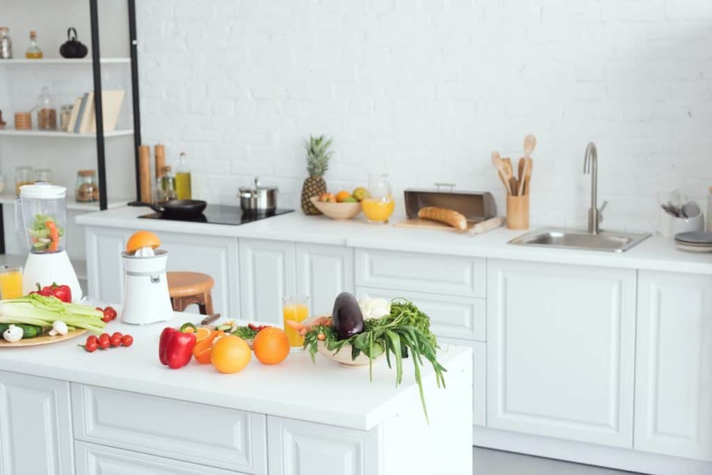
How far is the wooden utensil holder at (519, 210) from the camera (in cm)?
464.8
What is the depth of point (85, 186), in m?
5.715
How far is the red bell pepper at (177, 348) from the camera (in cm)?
269.1
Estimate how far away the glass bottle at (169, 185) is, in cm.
562.1
